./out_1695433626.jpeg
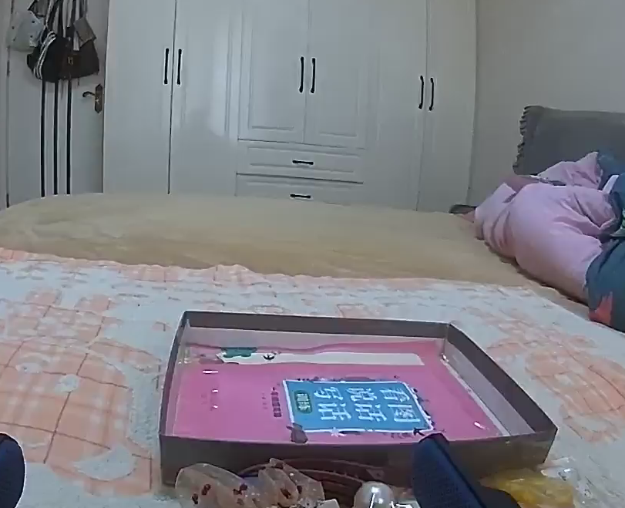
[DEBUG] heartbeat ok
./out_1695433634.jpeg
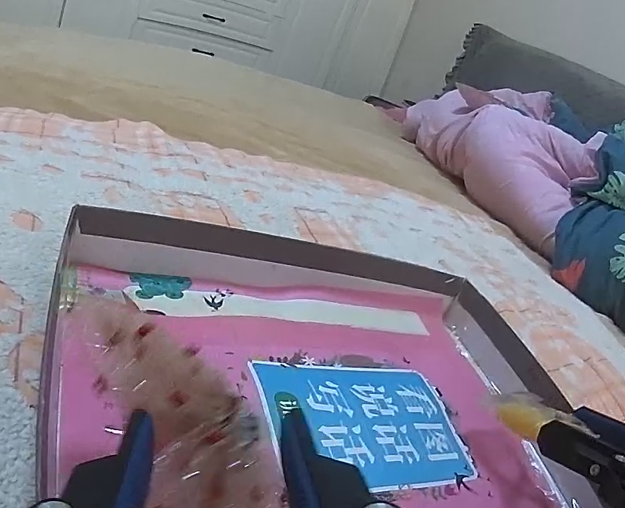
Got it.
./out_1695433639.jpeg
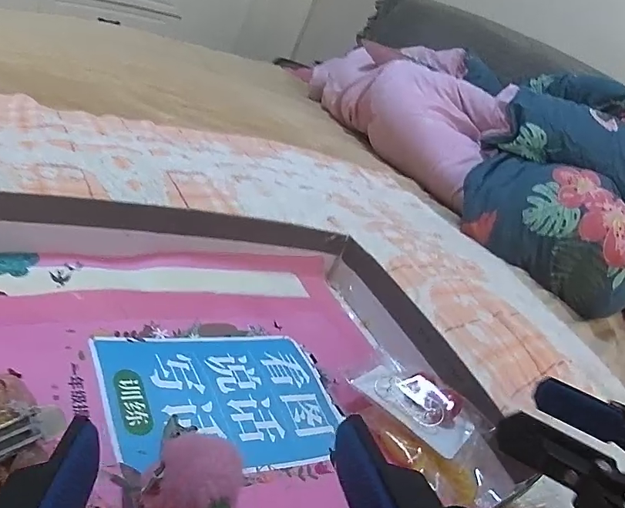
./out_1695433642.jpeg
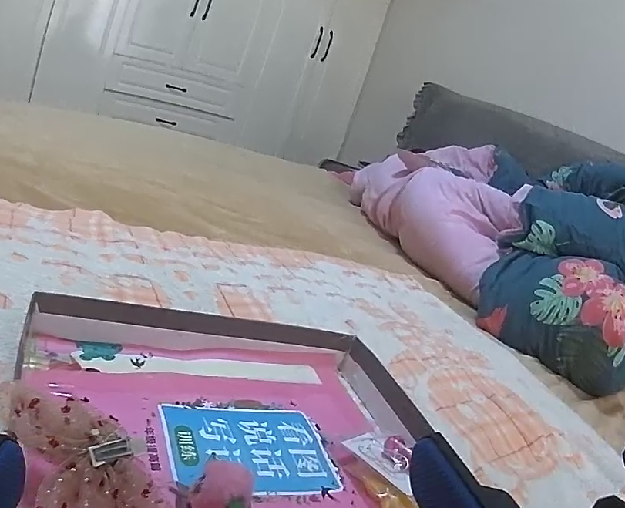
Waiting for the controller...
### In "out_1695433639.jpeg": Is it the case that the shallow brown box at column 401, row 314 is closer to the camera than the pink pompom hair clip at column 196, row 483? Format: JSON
{"value": false}

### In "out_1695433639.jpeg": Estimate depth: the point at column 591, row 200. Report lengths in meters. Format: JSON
{"value_m": 0.66}

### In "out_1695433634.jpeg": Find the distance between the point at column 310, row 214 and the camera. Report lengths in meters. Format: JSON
{"value_m": 0.44}

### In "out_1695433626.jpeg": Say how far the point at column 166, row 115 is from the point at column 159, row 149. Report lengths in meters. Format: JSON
{"value_m": 0.21}

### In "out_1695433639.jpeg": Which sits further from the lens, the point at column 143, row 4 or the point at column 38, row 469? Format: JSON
{"value": "point at column 143, row 4"}

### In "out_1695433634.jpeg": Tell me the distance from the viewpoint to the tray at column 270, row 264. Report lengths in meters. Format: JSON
{"value_m": 0.30}

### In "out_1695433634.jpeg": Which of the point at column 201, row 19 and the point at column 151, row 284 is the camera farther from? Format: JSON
{"value": "point at column 201, row 19"}

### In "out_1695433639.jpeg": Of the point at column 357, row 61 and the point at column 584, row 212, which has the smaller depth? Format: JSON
{"value": "point at column 584, row 212"}

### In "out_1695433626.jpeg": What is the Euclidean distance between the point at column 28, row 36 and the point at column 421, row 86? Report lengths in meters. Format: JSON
{"value_m": 2.68}

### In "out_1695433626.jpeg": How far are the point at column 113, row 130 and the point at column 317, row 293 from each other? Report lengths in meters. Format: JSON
{"value_m": 2.34}

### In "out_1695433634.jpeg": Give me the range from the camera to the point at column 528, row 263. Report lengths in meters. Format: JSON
{"value_m": 0.70}

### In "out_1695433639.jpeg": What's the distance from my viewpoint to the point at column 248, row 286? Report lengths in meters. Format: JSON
{"value_m": 0.31}

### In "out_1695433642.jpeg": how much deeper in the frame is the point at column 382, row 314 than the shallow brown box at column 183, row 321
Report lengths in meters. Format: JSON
{"value_m": 0.27}

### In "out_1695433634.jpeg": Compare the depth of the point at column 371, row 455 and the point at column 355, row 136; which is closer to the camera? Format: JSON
{"value": "point at column 371, row 455"}

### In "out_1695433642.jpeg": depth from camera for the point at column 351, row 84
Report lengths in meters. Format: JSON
{"value_m": 3.00}

